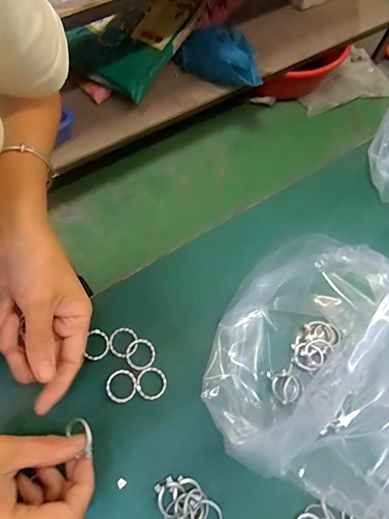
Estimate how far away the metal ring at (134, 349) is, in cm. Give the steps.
Opposite edges: (140, 338), (140, 371)
Actual size ≈ 2.6 cm
Size in the image = 371 − 338 = 33 px
Focal length ≈ 370 px
Distance from the camera = focal length × actual size ÷ size in the image = 370 × 2.6 ÷ 33 = 29.2 cm
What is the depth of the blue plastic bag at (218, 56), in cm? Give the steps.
Opposite edges: (174, 56), (262, 78)
Actual size ≈ 27.3 cm
Size in the image = √((262 − 174)² + (78 − 56)²) = 91 px
Distance from the camera = focal length × actual size ÷ size in the image = 370 × 27.3 ÷ 91 = 111.0 cm
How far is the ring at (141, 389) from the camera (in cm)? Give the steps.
Opposite edges: (151, 367), (151, 400)
Actual size ≈ 2.7 cm
Size in the image = 400 − 367 = 33 px
Distance from the camera = focal length × actual size ÷ size in the image = 370 × 2.7 ÷ 33 = 30.3 cm
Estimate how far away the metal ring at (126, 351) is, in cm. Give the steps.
Opposite edges: (129, 328), (113, 354)
Actual size ≈ 2.5 cm
Size in the image = √((129 − 113)² + (354 − 328)²) = 31 px
Distance from the camera = focal length × actual size ÷ size in the image = 370 × 2.5 ÷ 31 = 29.8 cm
